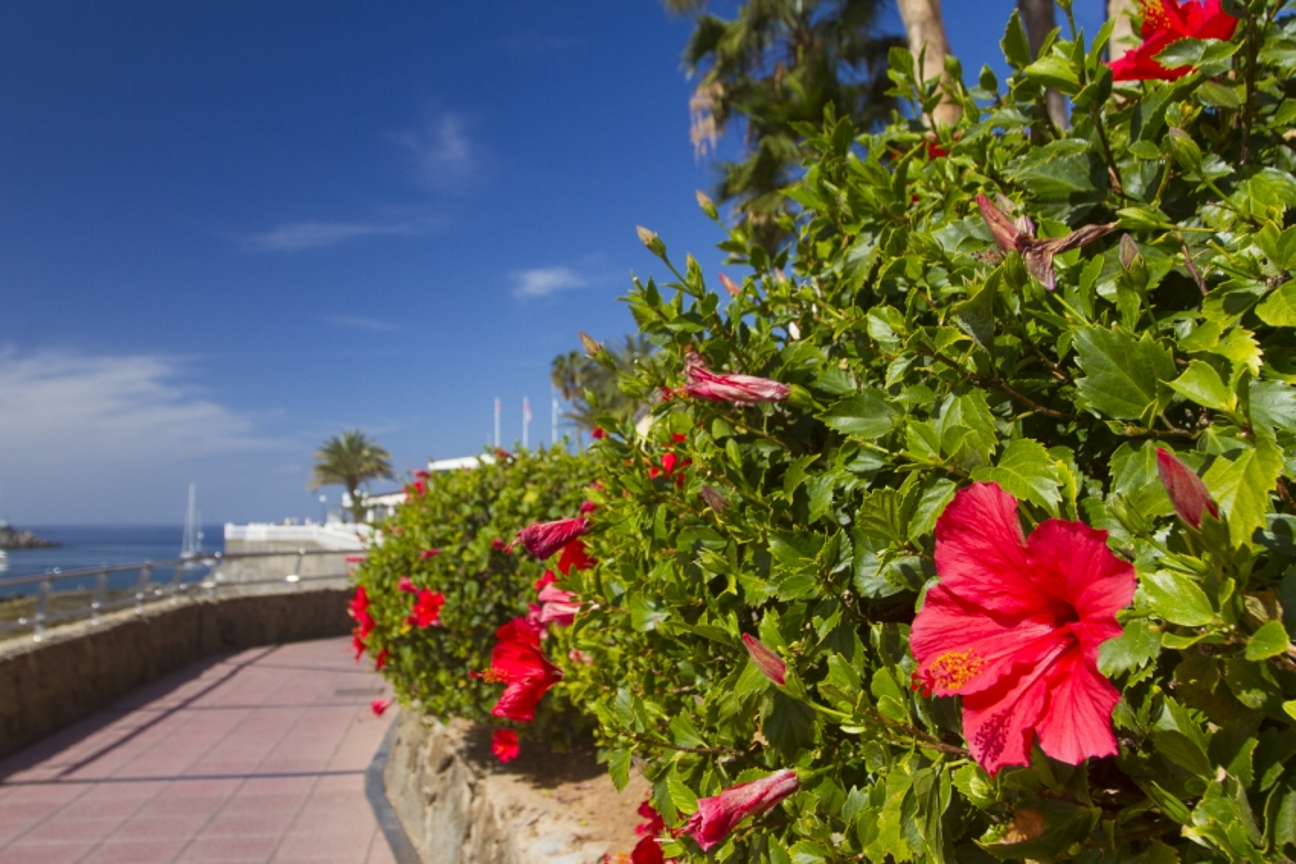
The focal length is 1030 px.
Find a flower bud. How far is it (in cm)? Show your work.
Pixel: (1185, 489)
Endpoints: (1158, 448), (1200, 526)
Size in pixels = sqrt((1200 - 1158)**2 + (526 - 448)**2) = 89 px
Real size ~ 3.5 cm
Depth = focal length * real size / size in pixels = 1030 * 3.5 / 89 = 40.5 cm
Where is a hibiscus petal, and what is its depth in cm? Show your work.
Pixel: (975, 643)
Endpoints: (909, 643), (1068, 639)
Size in pixels = sqrt((1068 - 909)**2 + (643 - 639)**2) = 159 px
Real size ~ 7.4 cm
Depth = focal length * real size / size in pixels = 1030 * 7.4 / 159 = 47.9 cm
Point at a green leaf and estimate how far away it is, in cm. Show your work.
Pixel: (1246, 488)
Endpoints: (1231, 540), (1260, 435)
Size in pixels = sqrt((1260 - 1231)**2 + (540 - 435)**2) = 109 px
Real size ~ 4.4 cm
Depth = focal length * real size / size in pixels = 1030 * 4.4 / 109 = 41.6 cm
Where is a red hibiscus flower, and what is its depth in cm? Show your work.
Pixel: (1020, 630)
Endpoints: (993, 483), (1054, 758)
Size in pixels = sqrt((1054 - 993)**2 + (758 - 483)**2) = 282 px
Real size ~ 12.7 cm
Depth = focal length * real size / size in pixels = 1030 * 12.7 / 282 = 46.4 cm
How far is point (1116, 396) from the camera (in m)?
0.50
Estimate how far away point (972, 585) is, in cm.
48.3
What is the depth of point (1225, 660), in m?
0.44
